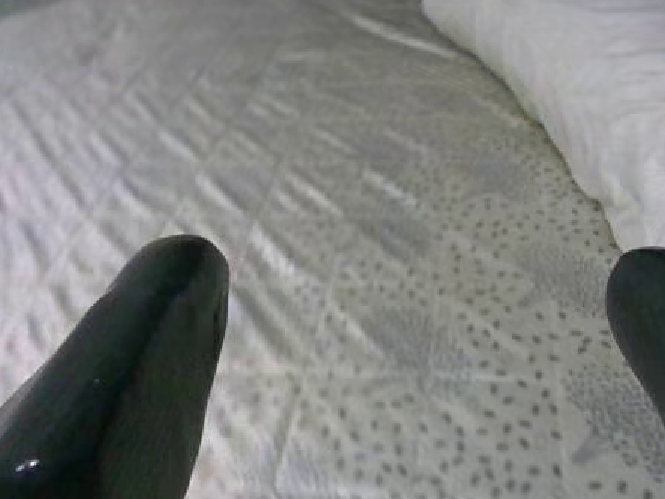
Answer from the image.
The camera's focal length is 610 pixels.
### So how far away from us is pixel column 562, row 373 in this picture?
17.9in

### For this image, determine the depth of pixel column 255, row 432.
18.0in

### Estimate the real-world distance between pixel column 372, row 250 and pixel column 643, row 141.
10.2in

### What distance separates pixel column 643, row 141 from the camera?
19.5in

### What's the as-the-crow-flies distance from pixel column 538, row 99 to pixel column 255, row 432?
17.4in

